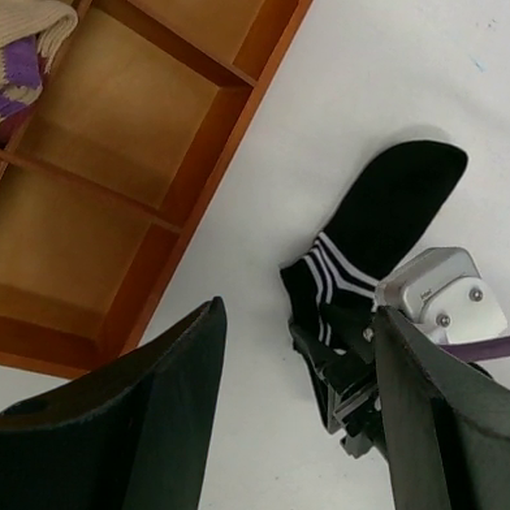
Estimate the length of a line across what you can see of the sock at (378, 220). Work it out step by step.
Physical span ≈ 17.0 cm
Edges: (299, 326), (438, 142)
Span in pixels = √((438 − 299)² + (326 − 142)²) = 231 px
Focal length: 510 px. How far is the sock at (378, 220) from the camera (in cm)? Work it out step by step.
Depth = focal length × physical span / span in pixels = 510 × 17.0 / 231 = 37.5 cm
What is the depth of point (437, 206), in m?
0.408
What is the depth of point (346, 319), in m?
0.345
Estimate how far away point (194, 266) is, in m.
0.319
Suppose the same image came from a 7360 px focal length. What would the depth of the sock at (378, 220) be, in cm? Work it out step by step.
Depth = focal length × physical span / span in pixels = 7360 × 17.0 / 231 = 541.6 cm
